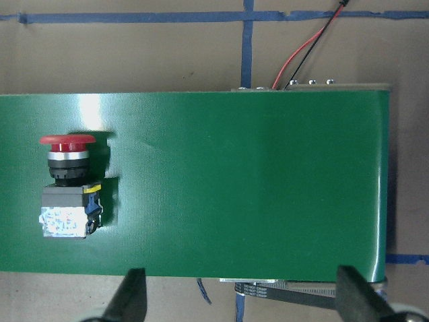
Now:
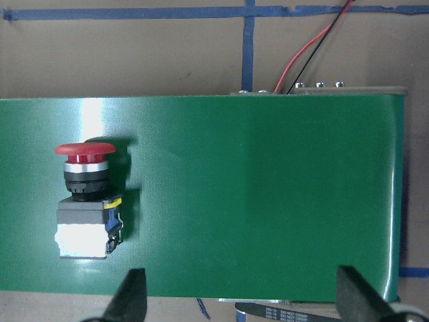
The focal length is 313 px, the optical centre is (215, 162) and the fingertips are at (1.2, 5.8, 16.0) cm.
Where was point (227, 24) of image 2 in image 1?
[228, 27]
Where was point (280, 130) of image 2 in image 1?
[275, 123]
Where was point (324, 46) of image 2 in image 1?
[318, 48]
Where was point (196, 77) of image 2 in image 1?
[199, 76]
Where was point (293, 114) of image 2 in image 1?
[287, 108]
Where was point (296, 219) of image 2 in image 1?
[289, 207]
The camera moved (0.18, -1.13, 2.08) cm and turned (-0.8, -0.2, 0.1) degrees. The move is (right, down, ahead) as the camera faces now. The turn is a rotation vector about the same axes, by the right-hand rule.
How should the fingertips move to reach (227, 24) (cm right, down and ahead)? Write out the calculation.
Match in image 1: (228, 27)
Lens distortion: small
Corrected for the turn = (228, 27) rotated by (0.8, 0.2, -0.1) degrees = (229, 22)
Disparity in x = 229 − 227 = 2 px, too small to triangulate
Depth ≈ 28.9 cm
Right of the camera = (x − centre x) × depth ÷ focal length = (227 − 215) × 28.9 ÷ 313 = 1.1 cm
Down from the camera = (y − centre y) × depth ÷ focal length = (24 − 162) × 28.9 ÷ 313 = -12.7 cm
Offset = (right, down, depth) − fingertips = (1.1, -12.7, 28.9) − (1.2, 5.8, 16.0) = (-0.1, -18.5, 12.9) cm
Between the fingers? no
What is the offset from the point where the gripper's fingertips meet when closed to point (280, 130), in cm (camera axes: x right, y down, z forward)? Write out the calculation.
Match in image 1: (275, 123)
Lens distortion: small
Corrected for the turn = (275, 123) rotated by (0.8, 0.2, -0.1) degrees = (276, 118)
Disparity in y = 118 − 130 = -12 px
Pixels from centre = 118 − 162 = -44 px
Depth = (focal length × move down − pixels from centre × move ahead) ÷ disparity = (313 × (-1.13) − (-44) × 2.08) ÷ (-12) = (-353.69 − (-91.52)) ÷ (-12) = -262.17 ÷ (-12) = 21.8 cm
Right of the camera = (x − centre x) × depth ÷ focal length = (280 − 215) × 21.8 ÷ 313 = 4.5 cm
Down from the camera = (y − centre y) × depth ÷ focal length = (130 − 162) × 21.8 ÷ 313 = -2.2 cm
Offset = (right, down, depth) − fingertips = (4.5, -2.2, 21.8) − (1.2, 5.8, 16.0) = (3.3, -8.0, 5.8) cm
Between the fingers? no
